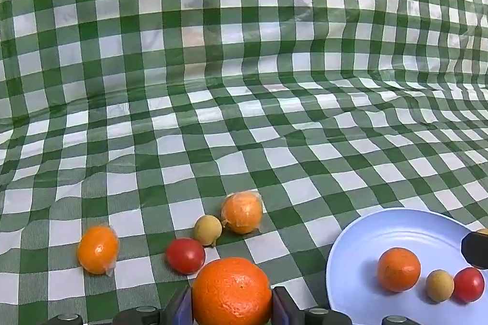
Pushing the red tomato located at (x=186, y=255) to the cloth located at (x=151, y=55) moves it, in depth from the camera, farther
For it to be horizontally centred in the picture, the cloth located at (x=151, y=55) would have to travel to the right.
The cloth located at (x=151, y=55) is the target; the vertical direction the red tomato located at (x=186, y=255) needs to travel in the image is up.
